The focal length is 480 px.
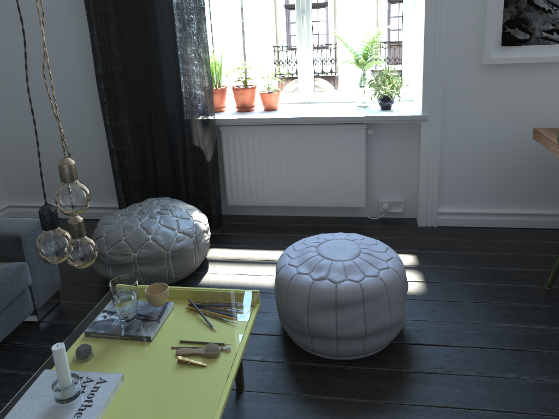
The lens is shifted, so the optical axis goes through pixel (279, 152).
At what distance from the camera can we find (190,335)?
35.3 ft

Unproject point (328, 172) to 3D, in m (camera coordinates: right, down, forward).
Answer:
(0.33, 0.14, 3.29)

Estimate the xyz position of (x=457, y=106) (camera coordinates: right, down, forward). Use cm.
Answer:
(112, -29, 302)

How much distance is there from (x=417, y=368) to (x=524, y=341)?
52 cm

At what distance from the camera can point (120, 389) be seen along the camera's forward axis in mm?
10256

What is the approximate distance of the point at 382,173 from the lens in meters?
3.33

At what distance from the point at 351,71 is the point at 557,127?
1.39m

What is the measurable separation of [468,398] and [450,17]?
2064 mm

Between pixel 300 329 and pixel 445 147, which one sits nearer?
pixel 300 329

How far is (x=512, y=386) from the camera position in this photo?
185 centimetres

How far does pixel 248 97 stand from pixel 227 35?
1.86 feet

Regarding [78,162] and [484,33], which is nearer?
[484,33]

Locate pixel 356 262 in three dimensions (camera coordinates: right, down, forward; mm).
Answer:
(334, 476, 2080)

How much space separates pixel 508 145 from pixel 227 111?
6.24 feet

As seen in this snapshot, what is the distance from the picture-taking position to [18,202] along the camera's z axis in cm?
375

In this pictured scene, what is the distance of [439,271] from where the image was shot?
268 cm

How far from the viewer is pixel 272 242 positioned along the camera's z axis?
3.13 meters

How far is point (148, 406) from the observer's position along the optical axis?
10.0 metres

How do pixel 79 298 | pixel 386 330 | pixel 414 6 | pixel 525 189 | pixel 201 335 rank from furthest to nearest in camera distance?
pixel 201 335, pixel 414 6, pixel 525 189, pixel 79 298, pixel 386 330

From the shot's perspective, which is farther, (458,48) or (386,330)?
(458,48)

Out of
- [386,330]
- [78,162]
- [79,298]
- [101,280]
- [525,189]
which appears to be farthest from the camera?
[78,162]

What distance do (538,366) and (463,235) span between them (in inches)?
46.9

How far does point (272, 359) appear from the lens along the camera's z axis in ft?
6.78
